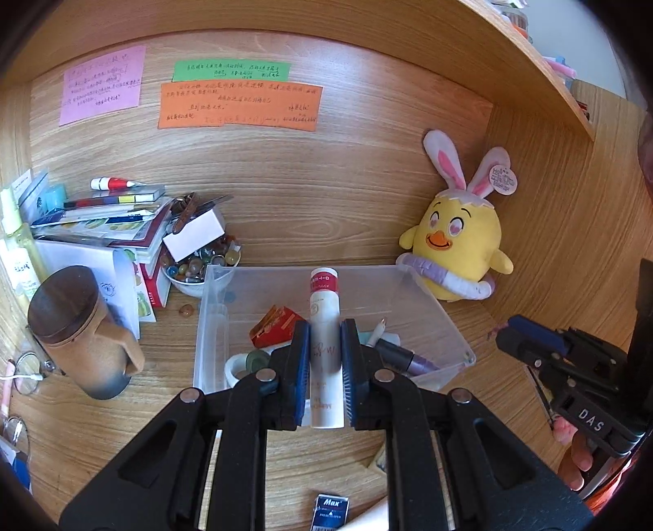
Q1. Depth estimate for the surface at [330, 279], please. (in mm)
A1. 141 millimetres

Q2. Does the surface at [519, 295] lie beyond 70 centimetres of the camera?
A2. No

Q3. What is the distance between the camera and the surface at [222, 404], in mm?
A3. 69 millimetres

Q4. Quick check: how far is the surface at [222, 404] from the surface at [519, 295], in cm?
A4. 43.9 centimetres

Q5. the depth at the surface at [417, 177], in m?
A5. 0.389 metres

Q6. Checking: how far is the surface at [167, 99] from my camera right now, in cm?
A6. 21.2 centimetres

